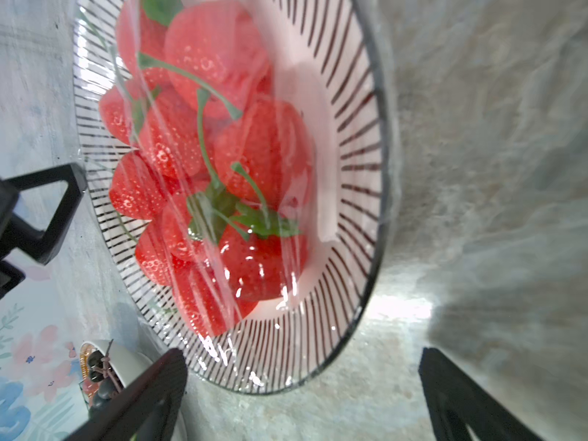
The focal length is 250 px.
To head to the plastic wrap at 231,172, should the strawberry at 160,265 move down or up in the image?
Up
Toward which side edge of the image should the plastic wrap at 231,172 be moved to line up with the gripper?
Right
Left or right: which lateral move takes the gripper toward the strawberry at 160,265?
Left
